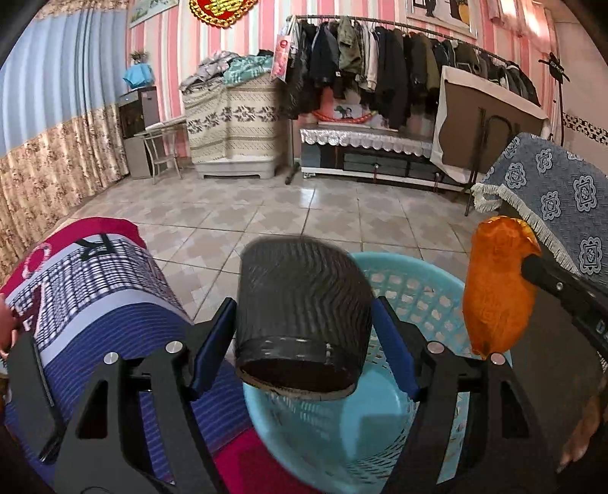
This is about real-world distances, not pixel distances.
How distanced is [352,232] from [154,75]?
8.755ft

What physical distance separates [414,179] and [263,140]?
122.0 cm

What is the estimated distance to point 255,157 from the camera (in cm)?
172.0

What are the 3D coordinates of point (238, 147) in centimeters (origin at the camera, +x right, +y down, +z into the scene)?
(-51.2, -73.6, 168.3)

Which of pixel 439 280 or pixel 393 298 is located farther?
pixel 393 298

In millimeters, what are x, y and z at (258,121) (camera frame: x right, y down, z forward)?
(-333, -893, 1552)

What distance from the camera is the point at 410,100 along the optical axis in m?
1.288

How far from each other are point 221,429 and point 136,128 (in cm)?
278.5

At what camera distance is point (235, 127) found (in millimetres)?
1582

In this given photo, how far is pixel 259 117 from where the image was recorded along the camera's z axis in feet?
5.037

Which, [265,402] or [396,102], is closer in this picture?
[265,402]

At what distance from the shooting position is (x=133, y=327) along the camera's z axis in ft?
0.549

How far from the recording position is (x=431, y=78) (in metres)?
1.100

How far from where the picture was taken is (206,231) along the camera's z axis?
1222mm

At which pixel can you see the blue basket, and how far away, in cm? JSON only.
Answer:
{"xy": [414, 289], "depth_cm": 26.1}

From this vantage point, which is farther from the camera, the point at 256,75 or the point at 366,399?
the point at 256,75

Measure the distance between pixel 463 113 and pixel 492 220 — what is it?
1.553 meters

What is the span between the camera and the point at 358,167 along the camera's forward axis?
172.8cm
